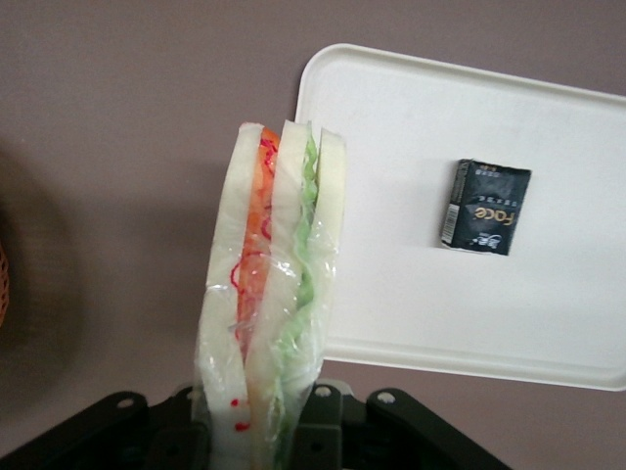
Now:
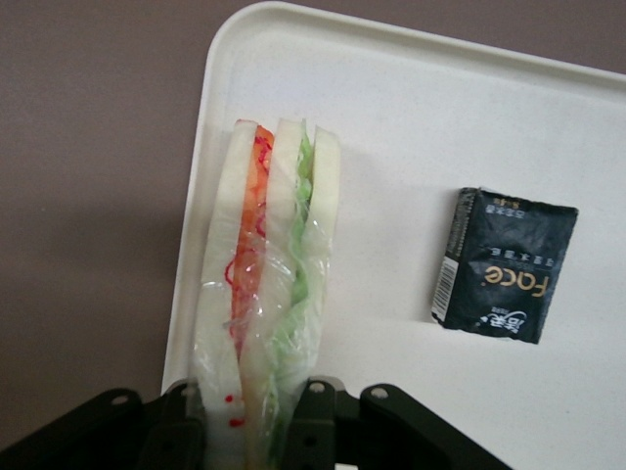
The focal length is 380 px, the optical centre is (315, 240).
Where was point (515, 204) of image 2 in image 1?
[494, 168]
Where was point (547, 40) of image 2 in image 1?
[513, 62]
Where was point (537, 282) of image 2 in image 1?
[507, 216]
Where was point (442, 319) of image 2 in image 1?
[449, 242]
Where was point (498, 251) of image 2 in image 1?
[483, 197]
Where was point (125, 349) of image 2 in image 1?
hidden
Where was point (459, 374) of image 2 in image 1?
[459, 281]
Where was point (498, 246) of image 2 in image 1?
[483, 194]
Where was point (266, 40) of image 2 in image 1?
[335, 66]
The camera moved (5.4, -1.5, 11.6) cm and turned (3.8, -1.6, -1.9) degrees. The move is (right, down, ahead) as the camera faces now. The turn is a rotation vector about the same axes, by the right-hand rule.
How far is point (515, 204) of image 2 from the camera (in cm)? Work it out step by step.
Same point in image 1: (494, 168)
Lens distortion: small
Corrected for the turn = (494, 168) rotated by (-3.8, 1.6, 1.9) degrees = (507, 199)
Disparity in x = 507 - 515 = -8 px, too small to triangulate
Depth ≈ 18.6 cm
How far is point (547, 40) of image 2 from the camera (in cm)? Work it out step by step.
Same point in image 1: (513, 62)
Lens distortion: small
Corrected for the turn = (513, 62) rotated by (-3.8, 1.6, 1.9) degrees = (526, 96)
Disparity in y = 96 - 40 = 56 px
Pixels from centre = 96 - 240 = -144 px
Depth = (focal length * move down - pixels from centre * move ahead) / disparity = (380 * (-1.5) - (-144) * 11.6) / 56 = (-570 - (-1670.4)) / 56 = 1100.4 / 56 = 19.7 cm
